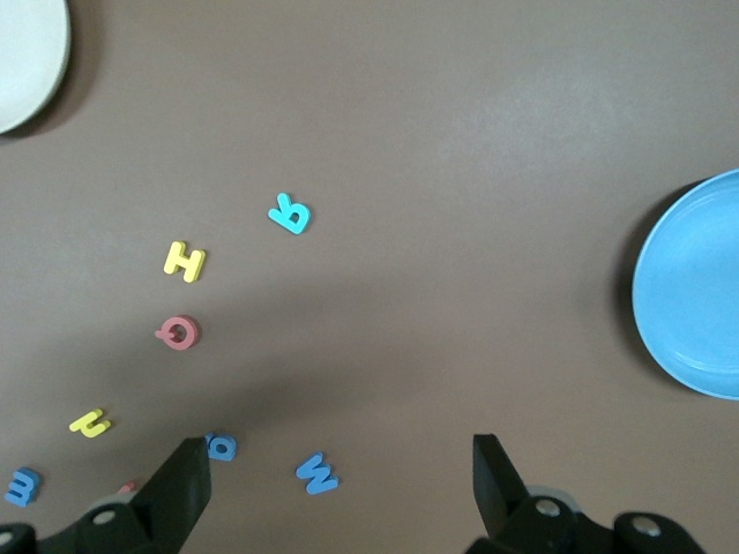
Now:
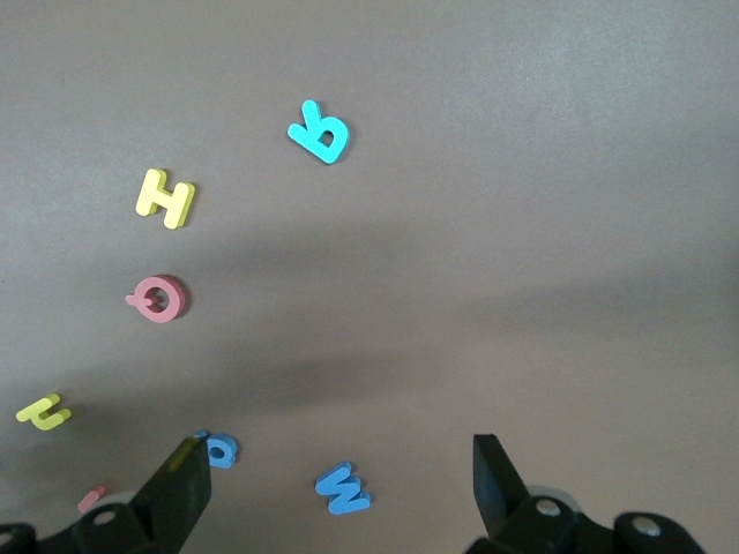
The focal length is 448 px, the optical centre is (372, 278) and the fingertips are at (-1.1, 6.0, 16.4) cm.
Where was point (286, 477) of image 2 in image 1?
[274, 465]
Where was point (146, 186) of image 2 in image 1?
[171, 253]
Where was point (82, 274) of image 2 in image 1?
[123, 316]
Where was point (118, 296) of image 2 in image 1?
[149, 331]
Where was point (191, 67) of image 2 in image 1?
[201, 174]
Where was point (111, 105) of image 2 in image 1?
[147, 200]
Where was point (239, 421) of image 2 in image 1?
[239, 425]
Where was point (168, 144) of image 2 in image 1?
[186, 224]
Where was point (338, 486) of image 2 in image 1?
[313, 471]
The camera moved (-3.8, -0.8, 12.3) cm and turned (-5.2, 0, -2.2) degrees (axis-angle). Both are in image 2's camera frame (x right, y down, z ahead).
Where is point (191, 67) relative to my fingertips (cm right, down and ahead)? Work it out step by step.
Same point in image 1: (201, 174)
Lens distortion: small
Without the rotation = (201, 174) rotated by (5.2, 0, 2.2) degrees = (201, 123)
Parallax in y = 123 − 67 = 56 px
Pixels from centre = 123 − 278 = -155 px
Depth = (focal length × move down − pixels from centre × move ahead) ÷ parallax = (448 × (-0.8) − (-155) × 12.3) ÷ 56 = (-358.4 − (-1906.5)) ÷ 56 = 1548.1 ÷ 56 = 27.6 cm
Right of the camera ≈ -11.3 cm
Down from the camera ≈ -13.2 cm
From the fingertips = (right, down, depth) − fingertips = (-11.3, -13.2, 27.6) − (-1.1, 6.0, 16.4) = (-10.2, -19.2, 11.2) cm
Is that point where the fingertips would close? no
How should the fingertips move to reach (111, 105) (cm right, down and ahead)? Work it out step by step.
Same point in image 1: (147, 200)
Lens distortion: small
Without the rotation = (147, 200) rotated by (5.2, 0, 2.2) degrees = (146, 148)
Parallax in y = 148 − 105 = 43 px
Pixels from centre = 148 − 278 = -130 px
Depth = (focal length × move down − pixels from centre × move ahead) ÷ parallax = (448 × (-0.8) − (-130) × 12.3) ÷ 43 = (-358.4 − (-1599)) ÷ 43 = 1240.6 ÷ 43 = 28.9 cm
Right of the camera ≈ -17.1 cm
Down from the camera ≈ -11.3 cm
From the fingertips = (right, down, depth) − fingertips = (-17.1, -11.3, 28.9) − (-1.1, 6.0, 16.4) = (-16.0, -17.3, 12.5) cm
Is that point where the fingertips would close? no
